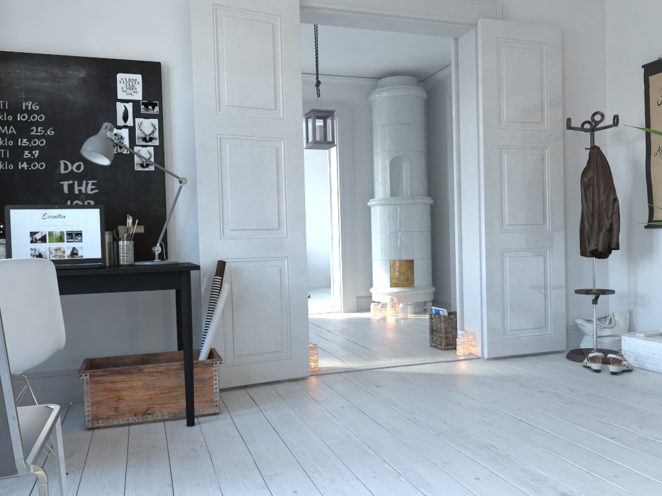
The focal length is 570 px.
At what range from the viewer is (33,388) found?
123 inches

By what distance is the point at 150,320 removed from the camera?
11.0ft

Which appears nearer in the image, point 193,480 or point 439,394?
point 193,480

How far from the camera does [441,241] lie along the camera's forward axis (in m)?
7.00

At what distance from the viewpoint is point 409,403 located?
118 inches

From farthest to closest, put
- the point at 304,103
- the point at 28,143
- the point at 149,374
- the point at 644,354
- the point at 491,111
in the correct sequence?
the point at 304,103
the point at 491,111
the point at 644,354
the point at 28,143
the point at 149,374

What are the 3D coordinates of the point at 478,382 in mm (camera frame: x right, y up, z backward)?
(874, -731, -3390)

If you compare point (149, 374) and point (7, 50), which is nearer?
point (149, 374)

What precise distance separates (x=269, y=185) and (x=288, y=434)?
4.99ft

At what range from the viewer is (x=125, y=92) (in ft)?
10.6

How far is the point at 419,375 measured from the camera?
3585mm

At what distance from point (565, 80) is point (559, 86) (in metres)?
0.17

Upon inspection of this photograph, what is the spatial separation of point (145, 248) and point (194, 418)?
106 cm

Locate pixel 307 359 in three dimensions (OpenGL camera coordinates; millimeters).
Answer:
(-147, -627, -3561)

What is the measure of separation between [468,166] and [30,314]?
305cm

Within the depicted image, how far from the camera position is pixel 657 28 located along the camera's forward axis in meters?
3.90

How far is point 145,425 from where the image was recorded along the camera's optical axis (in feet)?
8.98

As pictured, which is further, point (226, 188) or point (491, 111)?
point (491, 111)

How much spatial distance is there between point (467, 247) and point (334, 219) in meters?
3.02

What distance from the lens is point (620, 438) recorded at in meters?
2.38

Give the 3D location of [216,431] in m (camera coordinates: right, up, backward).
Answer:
(-0.52, -0.79, -2.61)

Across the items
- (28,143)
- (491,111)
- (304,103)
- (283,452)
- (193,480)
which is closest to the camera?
(193,480)

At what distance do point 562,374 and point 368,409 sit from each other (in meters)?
1.37
